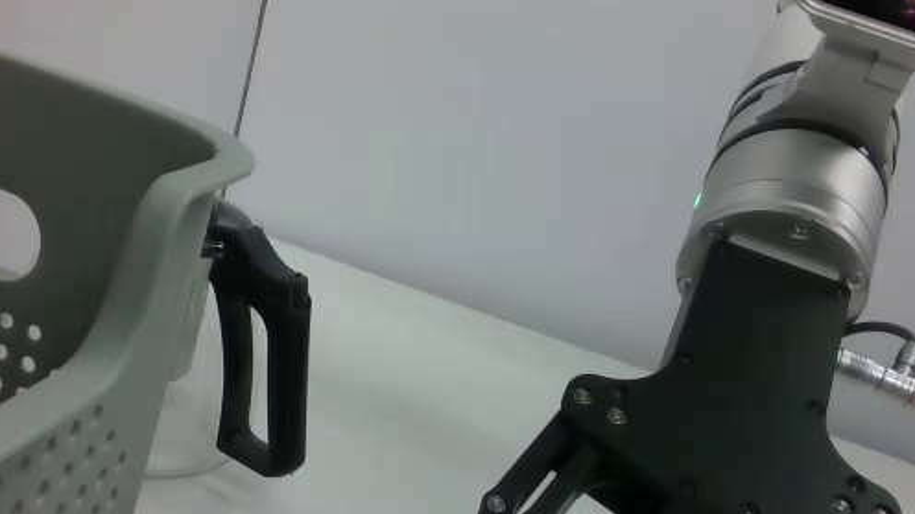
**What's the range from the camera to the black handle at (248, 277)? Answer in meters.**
Somewhere near 0.472 m.

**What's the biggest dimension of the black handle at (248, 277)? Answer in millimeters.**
Looks like 109 mm.

